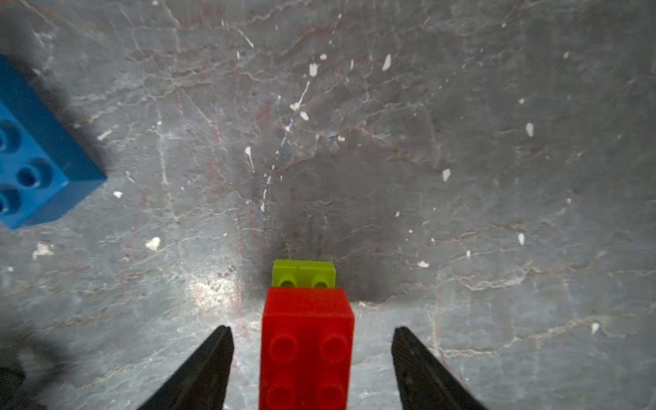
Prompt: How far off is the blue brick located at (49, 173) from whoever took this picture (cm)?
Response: Roughly 8.9 centimeters.

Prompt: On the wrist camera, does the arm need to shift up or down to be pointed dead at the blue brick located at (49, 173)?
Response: Needs to go up.

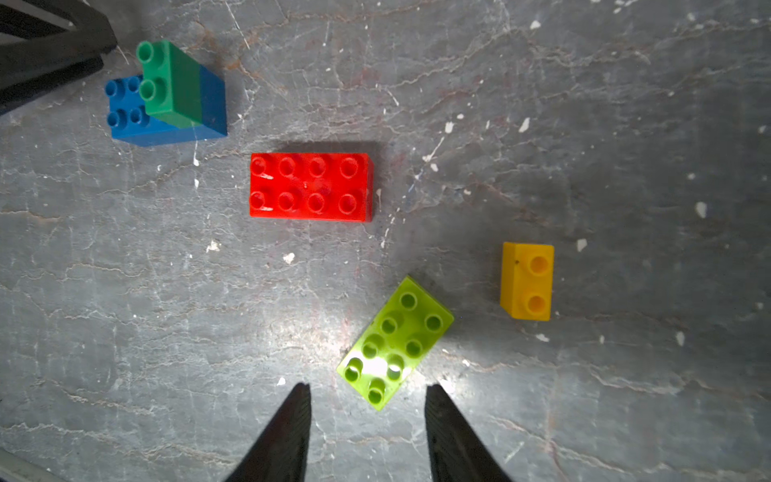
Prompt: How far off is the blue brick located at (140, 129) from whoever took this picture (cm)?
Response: Roughly 14.6 centimeters.

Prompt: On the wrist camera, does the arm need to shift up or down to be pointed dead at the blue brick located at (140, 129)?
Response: Needs to go up.

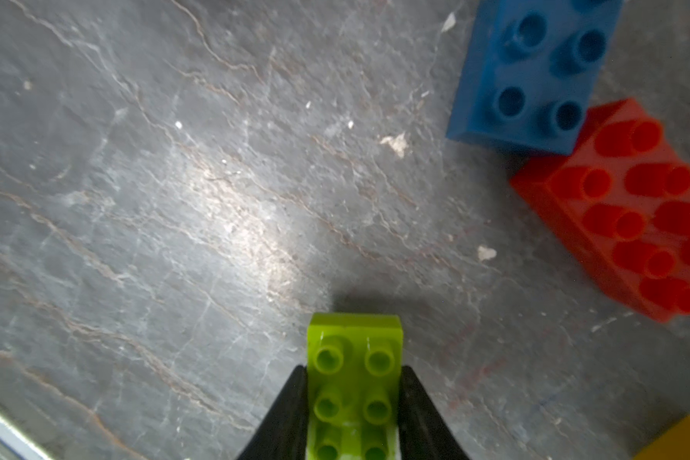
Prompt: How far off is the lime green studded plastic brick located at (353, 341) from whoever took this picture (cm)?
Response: Roughly 8.3 centimeters.

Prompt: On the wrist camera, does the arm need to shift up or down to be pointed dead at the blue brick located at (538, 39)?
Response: Needs to go up.

